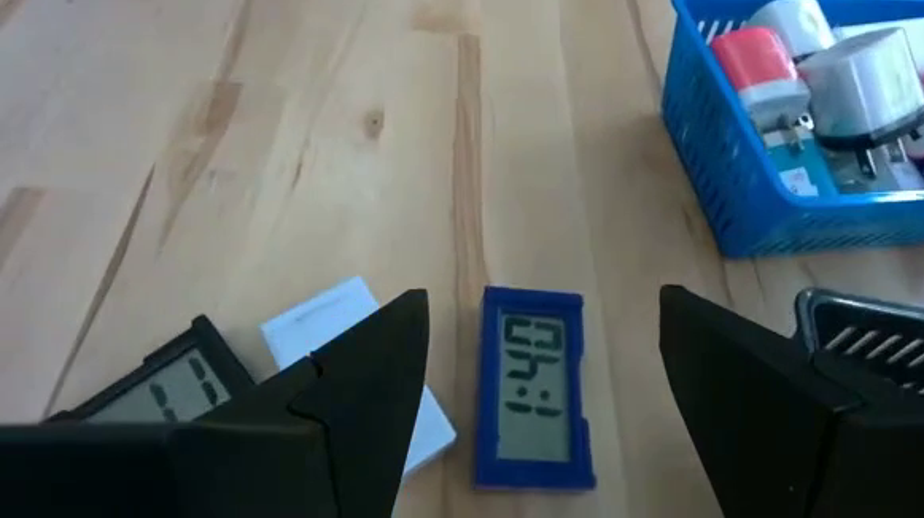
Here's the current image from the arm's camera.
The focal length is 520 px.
### One person says the white card at column 320, row 321 is left of the black digital clock at column 167, row 383 in the camera view; another says right. Which word did the mistaken person use: left or right?
left

### Suppose the black digital clock at column 167, row 383 is pushed on its left side, camera view. Does it slide toward the small blue-framed digital clock at column 533, row 386?
yes

### In a left-right mirrored copy of the photo, which side of the white card at column 320, row 321 is the small blue-framed digital clock at column 533, row 386 on, left or right?
left

